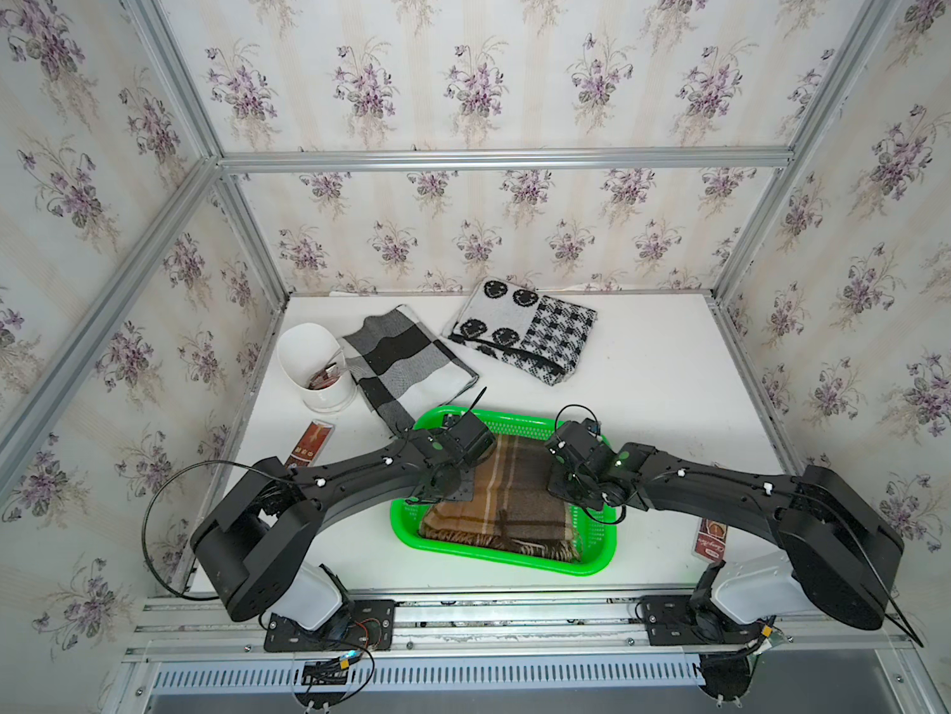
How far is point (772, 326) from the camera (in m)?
1.09
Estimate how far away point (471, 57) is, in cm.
85.3
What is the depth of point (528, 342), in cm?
106.6
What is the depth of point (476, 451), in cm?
70.9
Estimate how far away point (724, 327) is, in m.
1.20
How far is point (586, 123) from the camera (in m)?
0.95
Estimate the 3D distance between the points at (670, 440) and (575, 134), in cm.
67.0
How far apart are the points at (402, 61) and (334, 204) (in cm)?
35.5
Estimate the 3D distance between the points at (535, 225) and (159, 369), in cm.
83.3
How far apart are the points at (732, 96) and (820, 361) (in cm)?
55.6
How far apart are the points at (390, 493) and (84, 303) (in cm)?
53.2
